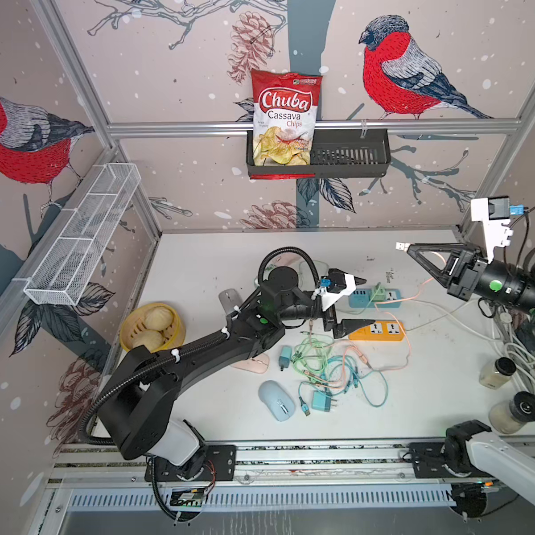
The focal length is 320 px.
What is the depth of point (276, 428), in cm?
80.4
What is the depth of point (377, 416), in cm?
82.3
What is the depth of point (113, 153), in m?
0.971
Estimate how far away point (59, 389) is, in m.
0.776
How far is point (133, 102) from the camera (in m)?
0.909
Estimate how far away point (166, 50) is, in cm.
82.3
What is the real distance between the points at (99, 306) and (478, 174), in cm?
127.3
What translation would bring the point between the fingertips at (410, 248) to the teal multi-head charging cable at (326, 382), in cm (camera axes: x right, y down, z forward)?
-9.8, 34.3, 34.2
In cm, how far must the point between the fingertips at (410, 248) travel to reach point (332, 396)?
50.2
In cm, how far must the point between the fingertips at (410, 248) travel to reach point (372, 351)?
50.4
